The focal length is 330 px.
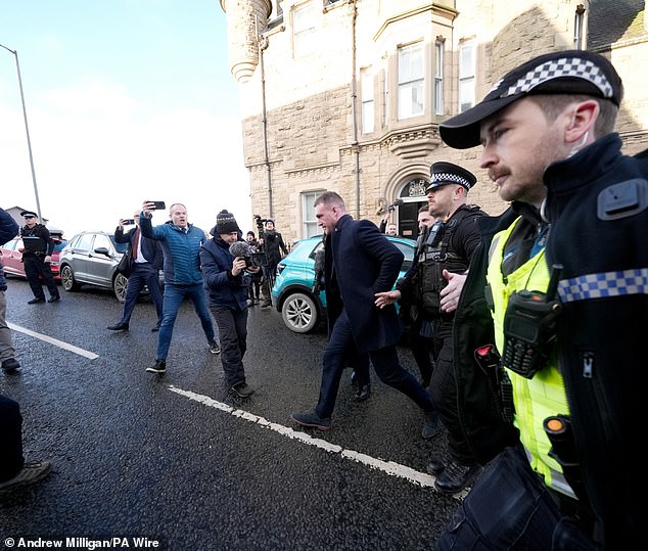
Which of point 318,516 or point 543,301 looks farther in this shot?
point 318,516

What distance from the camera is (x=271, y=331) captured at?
5648 mm

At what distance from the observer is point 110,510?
6.65 ft

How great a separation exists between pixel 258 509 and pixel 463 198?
253 centimetres

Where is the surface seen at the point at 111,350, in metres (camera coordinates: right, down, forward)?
(-3.05, 1.07, 4.81)

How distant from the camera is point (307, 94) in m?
12.1

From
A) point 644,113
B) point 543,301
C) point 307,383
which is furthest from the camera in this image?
point 644,113

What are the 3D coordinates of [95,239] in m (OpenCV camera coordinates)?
(-5.75, -0.90, 8.41)

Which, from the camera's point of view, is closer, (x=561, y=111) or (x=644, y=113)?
(x=561, y=111)

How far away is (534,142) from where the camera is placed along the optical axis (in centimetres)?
92

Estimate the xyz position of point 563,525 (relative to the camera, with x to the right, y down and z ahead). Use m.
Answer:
(0.65, 0.68, 0.90)

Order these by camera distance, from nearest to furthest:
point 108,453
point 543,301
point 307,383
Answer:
point 543,301, point 108,453, point 307,383

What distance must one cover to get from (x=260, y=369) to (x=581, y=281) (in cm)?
383

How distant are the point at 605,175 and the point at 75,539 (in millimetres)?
2842

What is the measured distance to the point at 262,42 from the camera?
12.7 metres

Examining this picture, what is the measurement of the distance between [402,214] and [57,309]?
31.3 feet

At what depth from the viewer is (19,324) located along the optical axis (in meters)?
6.11

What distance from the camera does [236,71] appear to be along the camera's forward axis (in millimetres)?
13328

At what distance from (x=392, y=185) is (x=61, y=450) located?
10.1m

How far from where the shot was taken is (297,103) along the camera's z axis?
12.3 metres

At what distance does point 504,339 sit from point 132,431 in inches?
122

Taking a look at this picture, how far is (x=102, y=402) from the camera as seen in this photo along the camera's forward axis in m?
3.36

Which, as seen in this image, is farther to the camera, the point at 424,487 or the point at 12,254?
the point at 12,254
